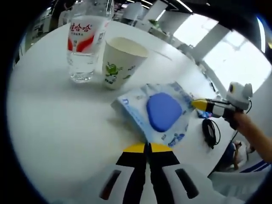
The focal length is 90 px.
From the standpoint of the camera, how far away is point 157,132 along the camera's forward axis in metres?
0.150

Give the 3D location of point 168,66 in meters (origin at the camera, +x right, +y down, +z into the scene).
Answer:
(0.109, -0.175, 0.372)

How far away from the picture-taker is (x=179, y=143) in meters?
0.168

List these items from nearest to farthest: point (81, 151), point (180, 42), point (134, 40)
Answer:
point (81, 151) → point (134, 40) → point (180, 42)

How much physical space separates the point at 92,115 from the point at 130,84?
10.3cm

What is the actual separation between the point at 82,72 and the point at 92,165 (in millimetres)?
137

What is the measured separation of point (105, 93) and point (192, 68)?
83.3 cm

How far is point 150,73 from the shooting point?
0.828 ft

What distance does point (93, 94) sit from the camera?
133 millimetres

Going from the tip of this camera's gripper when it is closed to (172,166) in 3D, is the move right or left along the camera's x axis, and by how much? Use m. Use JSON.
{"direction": "right", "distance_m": 0.025}

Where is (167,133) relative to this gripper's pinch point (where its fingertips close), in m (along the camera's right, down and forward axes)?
(0.044, 0.003, 0.034)

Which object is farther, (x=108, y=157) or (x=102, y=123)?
(x=102, y=123)

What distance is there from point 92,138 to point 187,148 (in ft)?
0.618

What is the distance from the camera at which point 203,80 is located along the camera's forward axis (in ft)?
2.392

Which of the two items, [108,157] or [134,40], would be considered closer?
[108,157]

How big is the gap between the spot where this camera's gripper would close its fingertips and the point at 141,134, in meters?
0.013

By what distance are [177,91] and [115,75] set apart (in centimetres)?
17.5

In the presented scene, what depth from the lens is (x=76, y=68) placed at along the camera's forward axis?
0.102 metres

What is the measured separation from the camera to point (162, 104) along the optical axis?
0.184 metres

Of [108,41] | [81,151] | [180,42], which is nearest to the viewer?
[81,151]

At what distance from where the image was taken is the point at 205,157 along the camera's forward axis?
0.188 metres

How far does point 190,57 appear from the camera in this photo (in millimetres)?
1666

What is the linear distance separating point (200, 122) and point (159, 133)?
0.200 meters

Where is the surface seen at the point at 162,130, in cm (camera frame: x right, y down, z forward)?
(3.1, 4.6, 15.3)

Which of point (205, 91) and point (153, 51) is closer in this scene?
point (153, 51)

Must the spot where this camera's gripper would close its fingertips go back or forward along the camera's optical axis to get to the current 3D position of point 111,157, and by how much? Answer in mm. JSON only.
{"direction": "back", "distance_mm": 25}

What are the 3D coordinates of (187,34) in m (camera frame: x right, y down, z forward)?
(1.725, -2.842, 2.489)
